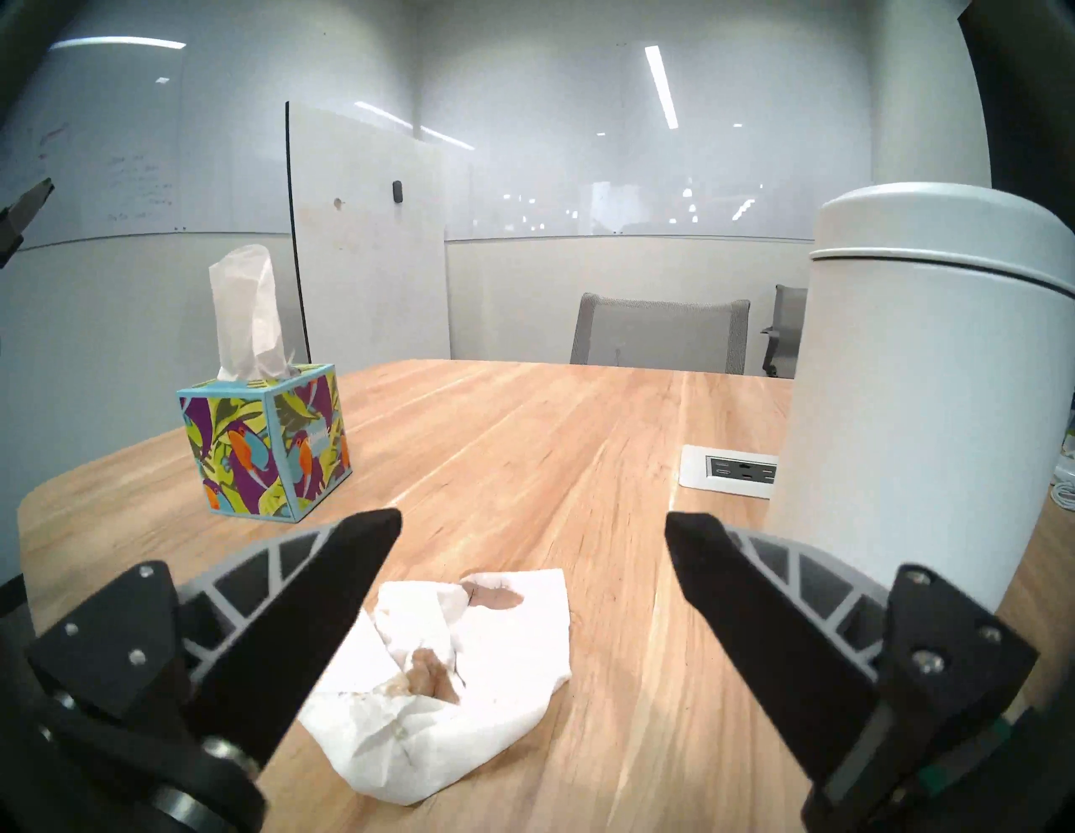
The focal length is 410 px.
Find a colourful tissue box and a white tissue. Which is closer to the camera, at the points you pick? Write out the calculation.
Colourful tissue box: pixel (266, 441), depth: about 33.9 cm
White tissue: pixel (397, 747), depth: about 16.0 cm
Compare the depths: 16.0 < 33.9
Answer: white tissue
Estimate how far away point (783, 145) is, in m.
2.083
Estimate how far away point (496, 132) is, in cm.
266.7
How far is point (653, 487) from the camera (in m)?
0.435
